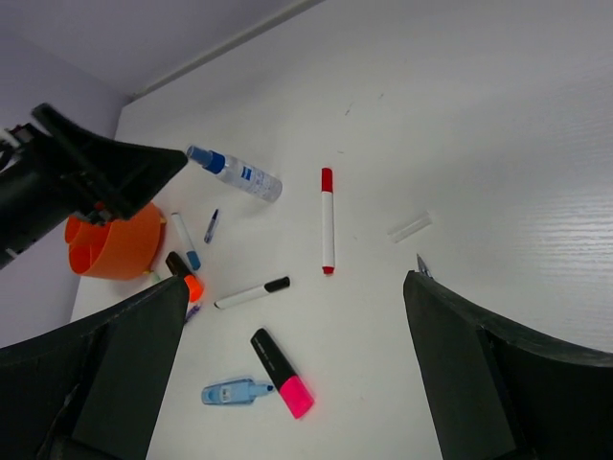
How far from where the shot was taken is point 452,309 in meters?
0.102

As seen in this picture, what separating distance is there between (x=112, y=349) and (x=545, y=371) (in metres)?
0.092

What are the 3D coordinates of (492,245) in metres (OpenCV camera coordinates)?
(0.152, 0.011, 0.310)

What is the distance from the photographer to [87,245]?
0.580m

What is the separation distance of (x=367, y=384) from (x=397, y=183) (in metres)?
0.195

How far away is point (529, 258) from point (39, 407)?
1.028ft

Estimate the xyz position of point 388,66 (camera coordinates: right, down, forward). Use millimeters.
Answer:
(90, -187, 423)

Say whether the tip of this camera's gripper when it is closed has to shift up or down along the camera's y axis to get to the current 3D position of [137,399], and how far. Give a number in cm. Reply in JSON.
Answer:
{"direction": "down", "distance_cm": 2.7}

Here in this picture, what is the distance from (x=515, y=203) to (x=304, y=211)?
0.734 ft

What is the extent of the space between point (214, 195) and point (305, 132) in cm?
17.7

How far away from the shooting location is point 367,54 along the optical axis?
1.467 ft

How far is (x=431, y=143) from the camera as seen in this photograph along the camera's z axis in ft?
1.205

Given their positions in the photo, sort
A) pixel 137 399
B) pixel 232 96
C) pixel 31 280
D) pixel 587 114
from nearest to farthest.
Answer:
1. pixel 137 399
2. pixel 587 114
3. pixel 232 96
4. pixel 31 280

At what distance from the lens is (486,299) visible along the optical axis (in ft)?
0.993

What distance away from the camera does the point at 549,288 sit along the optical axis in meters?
0.278

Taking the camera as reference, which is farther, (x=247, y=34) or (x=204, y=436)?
(x=247, y=34)

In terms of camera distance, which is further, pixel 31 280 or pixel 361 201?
pixel 31 280

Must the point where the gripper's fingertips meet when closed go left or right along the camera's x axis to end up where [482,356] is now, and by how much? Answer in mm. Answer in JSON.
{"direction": "right", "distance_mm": 43}

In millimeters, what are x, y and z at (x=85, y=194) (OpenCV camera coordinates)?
(-173, -30, 292)

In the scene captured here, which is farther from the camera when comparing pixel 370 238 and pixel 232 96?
pixel 232 96

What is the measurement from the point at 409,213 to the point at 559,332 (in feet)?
0.509

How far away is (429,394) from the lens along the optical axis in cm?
12.0

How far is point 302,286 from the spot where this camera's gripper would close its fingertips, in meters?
0.275

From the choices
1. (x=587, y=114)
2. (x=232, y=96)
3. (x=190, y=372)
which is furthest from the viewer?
(x=232, y=96)

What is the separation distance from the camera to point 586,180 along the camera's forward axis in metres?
0.280

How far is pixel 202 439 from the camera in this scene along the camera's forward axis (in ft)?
1.498

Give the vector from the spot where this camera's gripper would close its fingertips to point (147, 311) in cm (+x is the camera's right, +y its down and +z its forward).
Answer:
(-4.3, 0.4, -3.7)
